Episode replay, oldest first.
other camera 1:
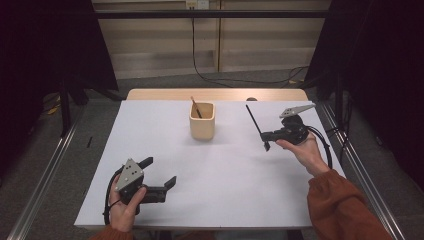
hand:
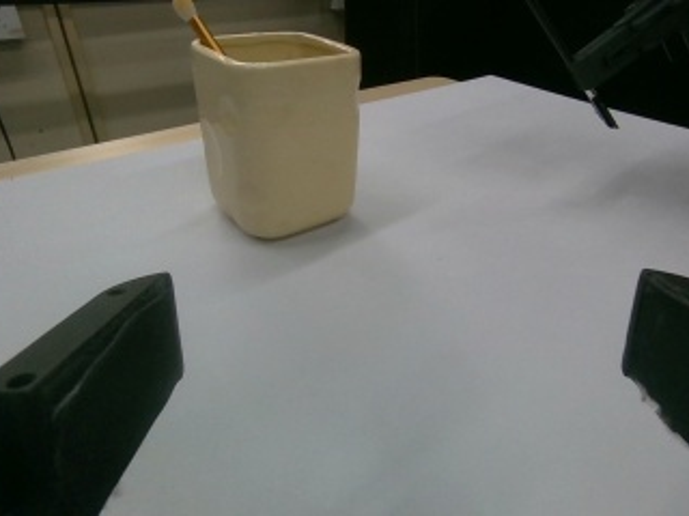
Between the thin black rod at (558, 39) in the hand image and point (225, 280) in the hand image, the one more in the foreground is point (225, 280) in the hand image.
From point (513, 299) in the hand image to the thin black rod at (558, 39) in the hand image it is 199mm.
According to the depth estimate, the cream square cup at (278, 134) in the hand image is 258mm from the camera.
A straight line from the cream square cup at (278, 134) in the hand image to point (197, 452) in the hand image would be 164mm long.
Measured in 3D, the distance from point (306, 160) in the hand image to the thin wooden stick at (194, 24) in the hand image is 101mm.
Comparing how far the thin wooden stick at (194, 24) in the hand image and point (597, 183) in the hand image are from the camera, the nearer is the thin wooden stick at (194, 24) in the hand image.
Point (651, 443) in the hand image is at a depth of 188mm.
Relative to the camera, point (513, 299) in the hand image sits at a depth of 261mm.
